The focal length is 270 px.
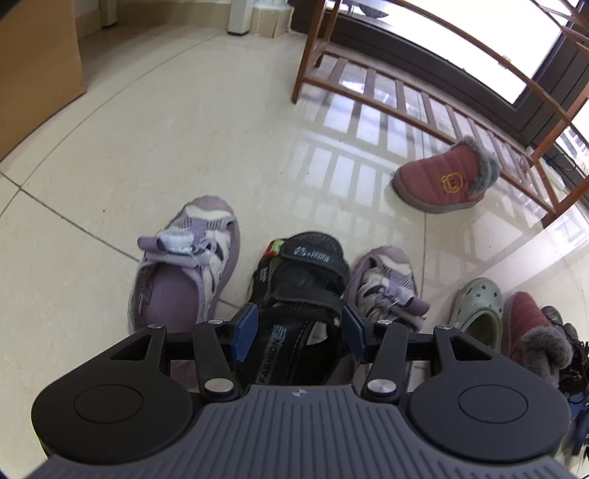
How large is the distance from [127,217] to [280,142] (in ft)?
0.79

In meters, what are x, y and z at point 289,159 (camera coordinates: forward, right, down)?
(0.381, -0.019, -0.117)

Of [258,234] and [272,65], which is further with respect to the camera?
[272,65]

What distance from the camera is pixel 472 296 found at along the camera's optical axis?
28.9 centimetres

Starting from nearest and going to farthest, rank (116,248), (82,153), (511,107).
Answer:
1. (116,248)
2. (82,153)
3. (511,107)

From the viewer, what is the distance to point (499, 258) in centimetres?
39.1

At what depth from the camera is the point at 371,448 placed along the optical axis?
0.04 metres

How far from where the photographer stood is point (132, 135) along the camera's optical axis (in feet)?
1.12

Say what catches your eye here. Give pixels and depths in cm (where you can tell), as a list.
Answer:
- wooden rack (423, 107): 52.4 cm
- tiled floor (155, 140): 34.6 cm
- window (491, 75)

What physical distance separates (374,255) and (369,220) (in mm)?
84

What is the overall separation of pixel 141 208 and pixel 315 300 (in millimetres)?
236

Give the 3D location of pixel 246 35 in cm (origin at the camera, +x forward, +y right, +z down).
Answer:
(63.1, -16.6, -60.1)

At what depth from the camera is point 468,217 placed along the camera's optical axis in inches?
16.49

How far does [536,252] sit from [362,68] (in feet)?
1.89

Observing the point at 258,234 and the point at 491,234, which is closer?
the point at 258,234

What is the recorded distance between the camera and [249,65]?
51.8cm

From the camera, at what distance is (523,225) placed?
0.47 metres

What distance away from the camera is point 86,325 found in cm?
20.6
